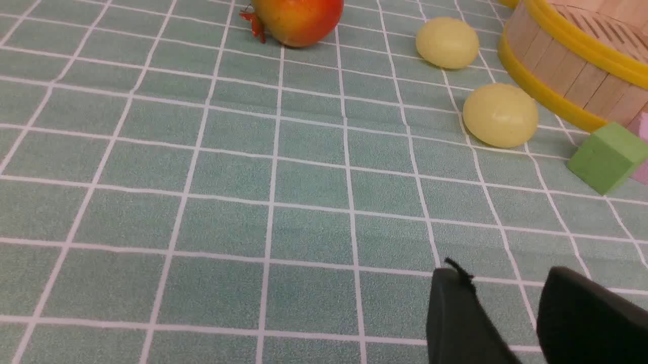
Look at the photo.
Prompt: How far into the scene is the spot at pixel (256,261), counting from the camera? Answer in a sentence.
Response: That's 9.2in.

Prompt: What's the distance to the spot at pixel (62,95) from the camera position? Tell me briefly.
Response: Somewhere near 11.3in.

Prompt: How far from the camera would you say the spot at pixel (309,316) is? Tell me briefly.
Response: 8.6in from the camera.

